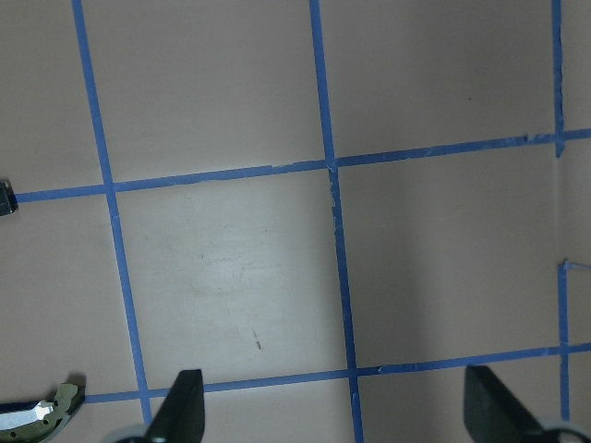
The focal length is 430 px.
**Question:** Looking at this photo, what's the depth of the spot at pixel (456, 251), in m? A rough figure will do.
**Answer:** 0.47

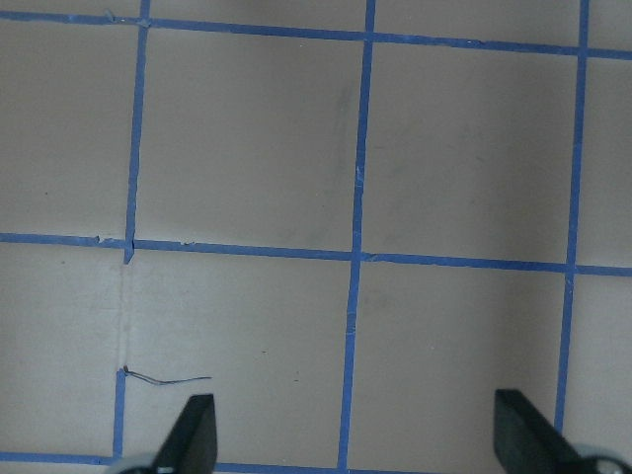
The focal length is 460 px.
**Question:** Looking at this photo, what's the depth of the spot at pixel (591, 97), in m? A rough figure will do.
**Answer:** 0.51

